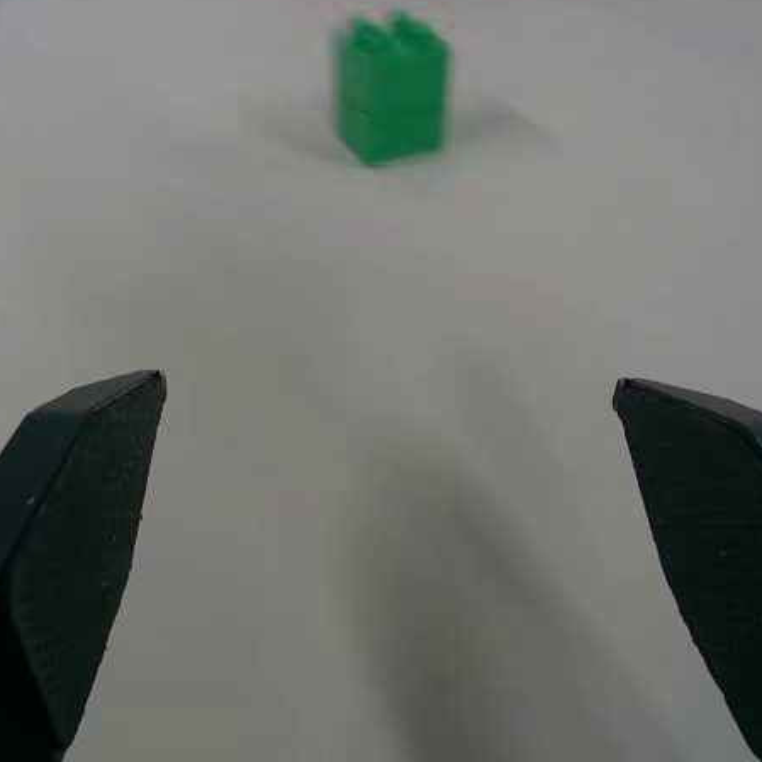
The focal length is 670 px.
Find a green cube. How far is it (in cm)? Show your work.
Position in the image: (392, 87)
Edges: (392, 12), (392, 162)
Size in pixels = 162 − 12 = 150 px
Physical size ≈ 5.6 cm
Depth = focal length × physical size / size in pixels = 670 × 5.6 / 150 = 25.0 cm
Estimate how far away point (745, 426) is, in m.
0.074
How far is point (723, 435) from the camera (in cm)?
7.5
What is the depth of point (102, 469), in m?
0.076
